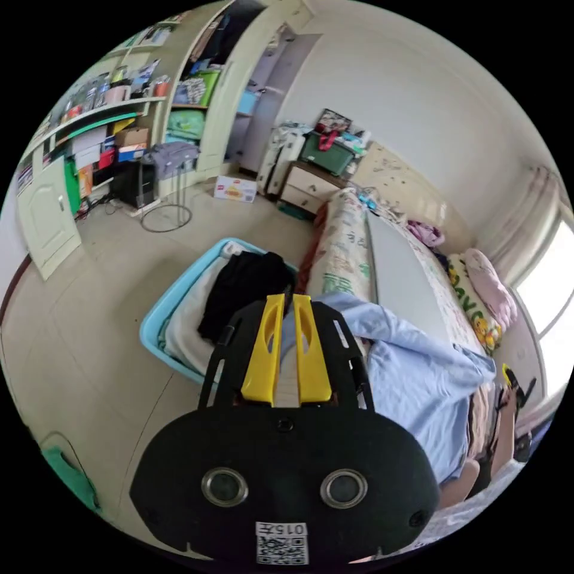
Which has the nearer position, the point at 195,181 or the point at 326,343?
the point at 326,343

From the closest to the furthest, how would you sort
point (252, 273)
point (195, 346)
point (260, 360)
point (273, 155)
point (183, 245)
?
1. point (260, 360)
2. point (195, 346)
3. point (252, 273)
4. point (183, 245)
5. point (273, 155)

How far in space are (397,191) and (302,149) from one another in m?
1.206

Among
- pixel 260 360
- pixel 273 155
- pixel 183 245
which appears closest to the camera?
pixel 260 360

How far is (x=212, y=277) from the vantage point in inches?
25.09

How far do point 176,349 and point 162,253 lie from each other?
0.752 metres

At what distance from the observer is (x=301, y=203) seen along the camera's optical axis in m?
1.627

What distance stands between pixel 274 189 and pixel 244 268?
1.464 meters

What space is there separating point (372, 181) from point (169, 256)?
217.4 cm

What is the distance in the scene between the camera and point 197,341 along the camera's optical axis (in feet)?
1.524

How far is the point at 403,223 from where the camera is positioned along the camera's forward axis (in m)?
1.513

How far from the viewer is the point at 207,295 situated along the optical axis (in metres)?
0.585

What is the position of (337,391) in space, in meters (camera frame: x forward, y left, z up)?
(0.060, -0.020, -0.041)

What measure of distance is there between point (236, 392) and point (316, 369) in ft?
0.120

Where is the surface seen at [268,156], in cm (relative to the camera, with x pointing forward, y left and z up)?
(140.6, 21.8, 141.2)

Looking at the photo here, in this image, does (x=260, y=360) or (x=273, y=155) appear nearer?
(x=260, y=360)

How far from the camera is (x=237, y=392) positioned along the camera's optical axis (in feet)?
0.202

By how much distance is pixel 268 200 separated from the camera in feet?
5.783

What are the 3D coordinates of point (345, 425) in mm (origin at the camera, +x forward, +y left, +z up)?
(44, -19, -45)

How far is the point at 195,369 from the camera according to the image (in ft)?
1.337

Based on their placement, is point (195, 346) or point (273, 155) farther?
point (273, 155)

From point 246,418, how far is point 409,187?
2407mm

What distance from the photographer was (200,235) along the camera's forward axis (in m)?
1.070
